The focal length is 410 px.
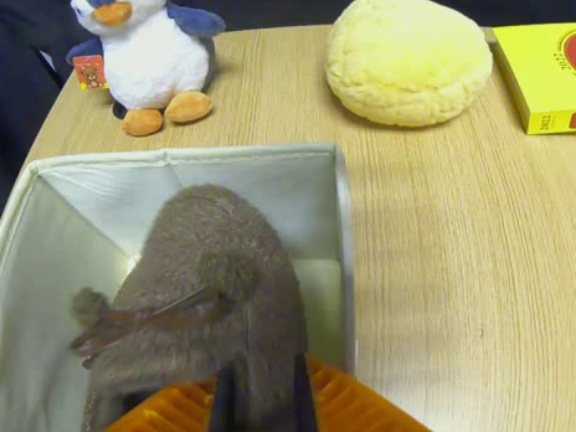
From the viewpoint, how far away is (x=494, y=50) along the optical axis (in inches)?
17.59

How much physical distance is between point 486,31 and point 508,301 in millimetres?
435

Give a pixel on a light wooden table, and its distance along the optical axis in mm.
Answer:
(575, 294), 292 mm

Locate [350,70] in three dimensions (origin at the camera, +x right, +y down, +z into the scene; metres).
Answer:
(0.058, -0.149, 0.342)

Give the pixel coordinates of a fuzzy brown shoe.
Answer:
(202,294)

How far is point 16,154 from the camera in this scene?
745mm

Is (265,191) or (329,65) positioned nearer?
(265,191)

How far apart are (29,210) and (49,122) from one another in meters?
0.360

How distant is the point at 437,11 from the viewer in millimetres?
327

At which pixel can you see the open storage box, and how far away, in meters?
[4, 294], 0.174 meters

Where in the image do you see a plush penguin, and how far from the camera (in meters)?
[144, 41], 0.350 meters

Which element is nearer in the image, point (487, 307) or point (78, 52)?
point (487, 307)

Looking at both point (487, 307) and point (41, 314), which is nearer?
point (41, 314)

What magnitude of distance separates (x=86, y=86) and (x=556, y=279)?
1.770 ft

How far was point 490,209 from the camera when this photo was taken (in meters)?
0.347

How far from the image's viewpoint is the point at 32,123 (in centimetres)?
74.5

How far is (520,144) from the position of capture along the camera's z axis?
14.93 inches

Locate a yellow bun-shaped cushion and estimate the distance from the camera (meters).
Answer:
(409, 58), 0.315 meters

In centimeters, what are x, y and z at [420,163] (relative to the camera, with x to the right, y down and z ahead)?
(13.0, -5.8, 38.1)

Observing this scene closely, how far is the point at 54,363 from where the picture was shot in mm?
204

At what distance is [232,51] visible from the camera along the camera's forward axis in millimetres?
499

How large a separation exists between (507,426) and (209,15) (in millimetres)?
508
